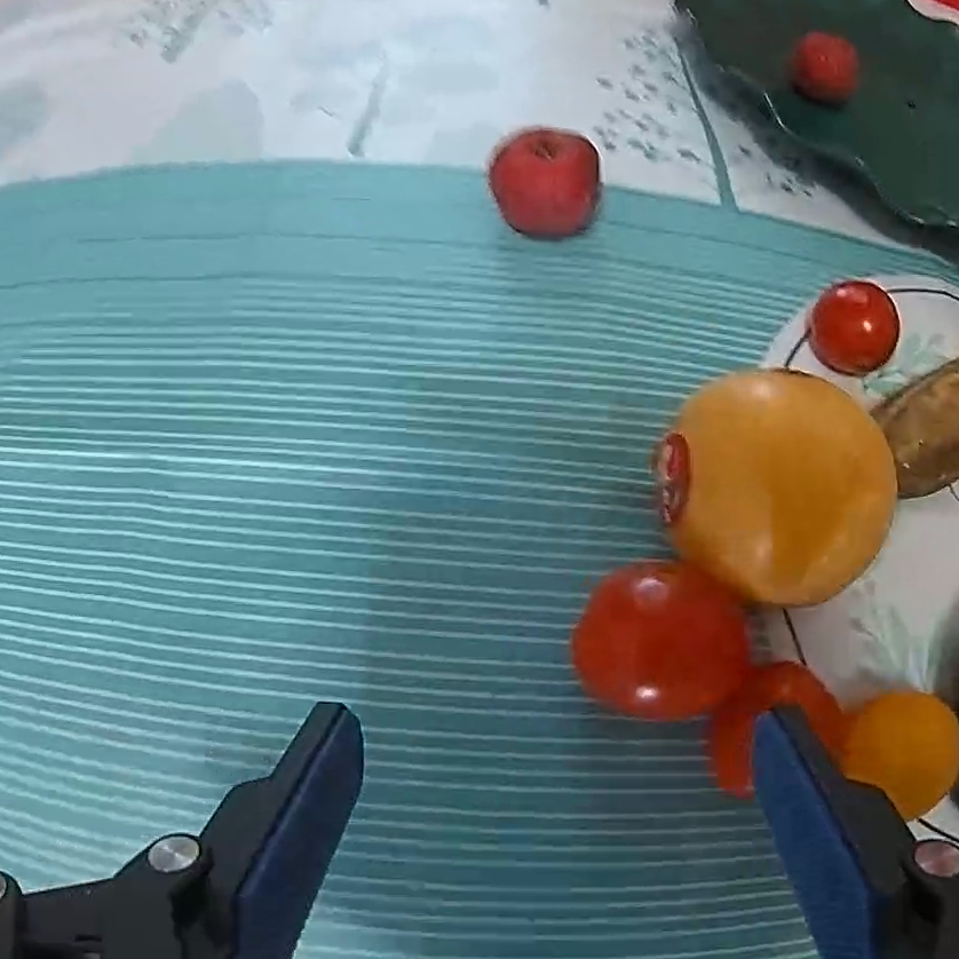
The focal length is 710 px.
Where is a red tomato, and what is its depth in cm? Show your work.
Position in the image: (657, 636)
Edge pixels: (571, 640), (747, 640)
Apparent size = 747 − 571 = 176 px
Physical size ≈ 3.6 cm
Distance = focal length × physical size / apparent size = 710 × 3.6 / 176 = 14.5 cm
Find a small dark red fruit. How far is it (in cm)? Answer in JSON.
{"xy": [543, 176], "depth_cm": 17.5}
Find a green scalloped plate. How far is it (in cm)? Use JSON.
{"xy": [937, 125], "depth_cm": 25.9}
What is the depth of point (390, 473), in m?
0.165
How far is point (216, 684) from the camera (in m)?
0.143
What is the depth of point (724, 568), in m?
0.138
